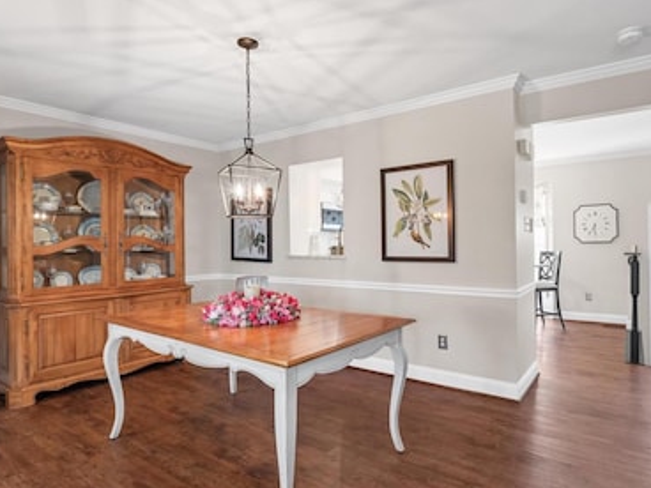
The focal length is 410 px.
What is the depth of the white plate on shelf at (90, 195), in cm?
367.4
